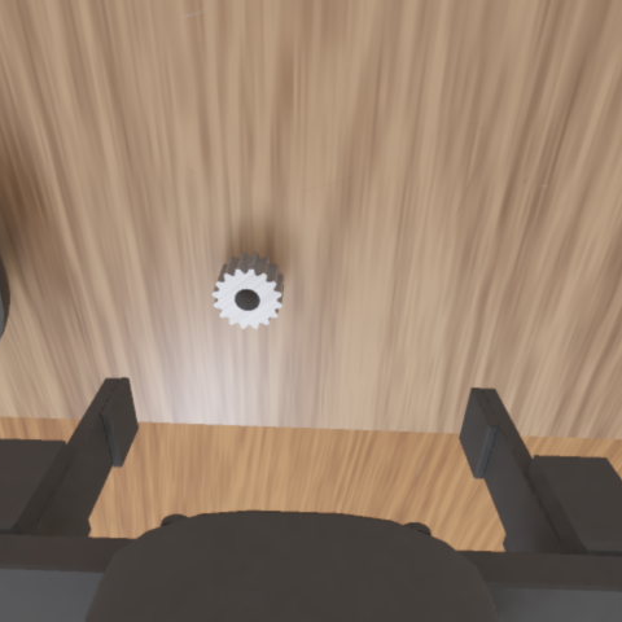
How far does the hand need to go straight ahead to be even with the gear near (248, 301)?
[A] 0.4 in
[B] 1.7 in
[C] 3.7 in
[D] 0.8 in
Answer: [C] 3.7 in
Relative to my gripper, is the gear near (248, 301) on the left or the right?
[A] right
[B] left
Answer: [B] left
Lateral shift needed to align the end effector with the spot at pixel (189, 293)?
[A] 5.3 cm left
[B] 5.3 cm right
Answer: [A] 5.3 cm left
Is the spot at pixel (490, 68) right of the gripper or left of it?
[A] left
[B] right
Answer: [B] right
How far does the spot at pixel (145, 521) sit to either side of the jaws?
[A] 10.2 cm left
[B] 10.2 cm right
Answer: [A] 10.2 cm left
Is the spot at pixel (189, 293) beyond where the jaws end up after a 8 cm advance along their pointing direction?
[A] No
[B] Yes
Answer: [B] Yes
